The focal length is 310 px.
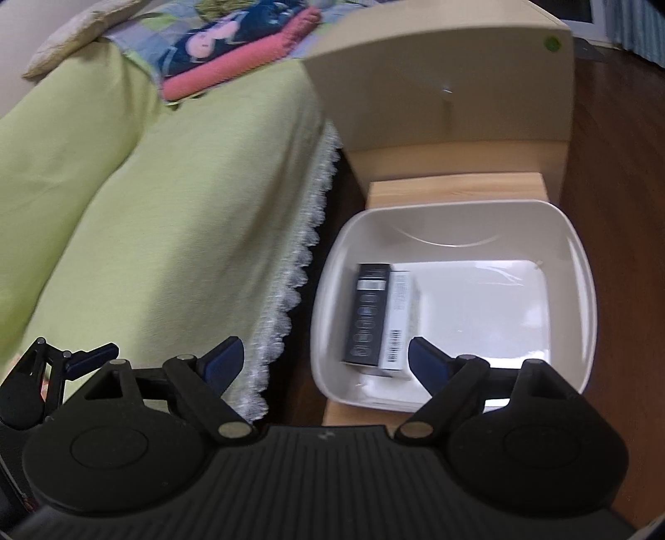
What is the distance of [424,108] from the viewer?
0.399 meters

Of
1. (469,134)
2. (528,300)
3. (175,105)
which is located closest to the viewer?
(528,300)

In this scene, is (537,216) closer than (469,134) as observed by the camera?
Yes

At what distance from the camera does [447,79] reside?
0.346m

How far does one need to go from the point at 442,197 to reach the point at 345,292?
0.825 feet

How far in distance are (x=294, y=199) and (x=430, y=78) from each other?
1.211 feet

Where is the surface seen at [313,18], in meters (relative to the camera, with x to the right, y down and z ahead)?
(-0.042, -0.834, 0.804)

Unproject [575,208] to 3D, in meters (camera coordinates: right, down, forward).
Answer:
(0.605, -0.140, 0.567)

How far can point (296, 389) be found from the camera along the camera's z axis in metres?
0.621

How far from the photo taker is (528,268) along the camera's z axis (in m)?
0.359

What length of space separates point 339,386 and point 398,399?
0.288 feet

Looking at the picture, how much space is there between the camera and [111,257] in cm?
41.0

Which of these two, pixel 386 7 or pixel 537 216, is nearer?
pixel 537 216

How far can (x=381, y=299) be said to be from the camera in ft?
1.145

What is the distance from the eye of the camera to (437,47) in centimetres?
31.0

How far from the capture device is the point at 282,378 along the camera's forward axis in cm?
64.4

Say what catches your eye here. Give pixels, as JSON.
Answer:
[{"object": "white lace fringe", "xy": [283, 299]}]

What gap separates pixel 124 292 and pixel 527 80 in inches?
24.01
